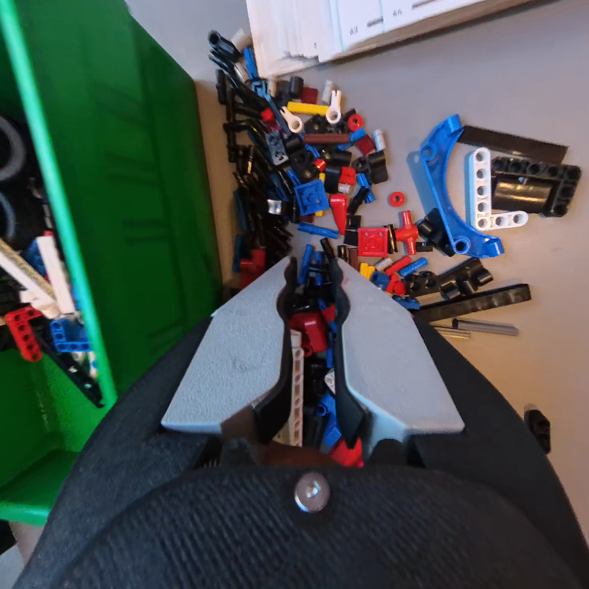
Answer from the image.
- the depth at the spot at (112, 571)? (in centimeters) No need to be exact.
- 4 centimeters
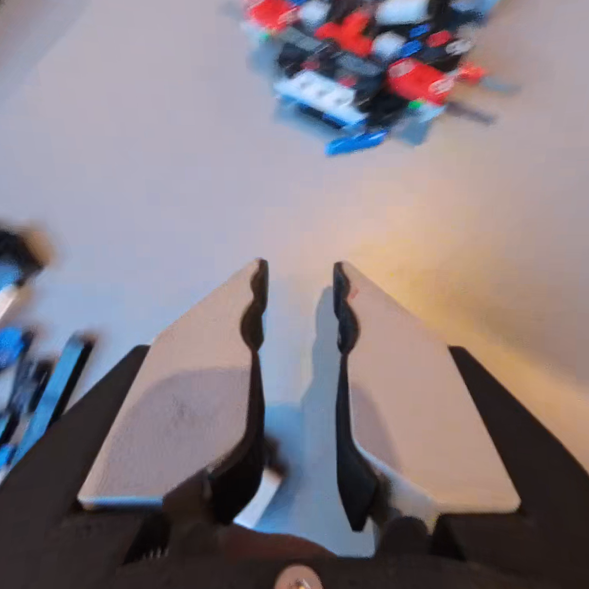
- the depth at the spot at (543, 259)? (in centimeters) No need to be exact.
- 17 centimeters
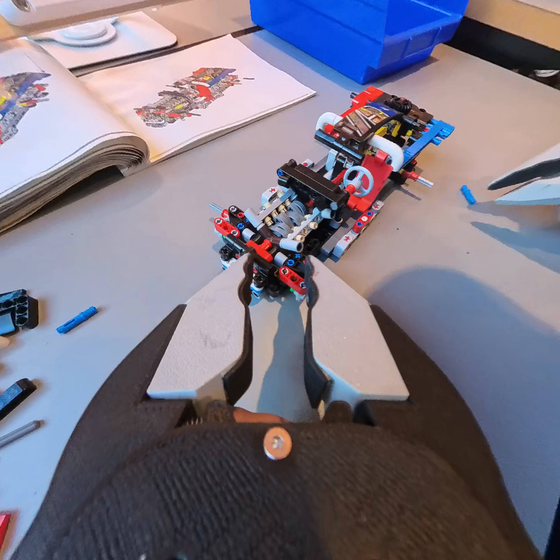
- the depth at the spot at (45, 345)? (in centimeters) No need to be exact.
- 15 centimeters
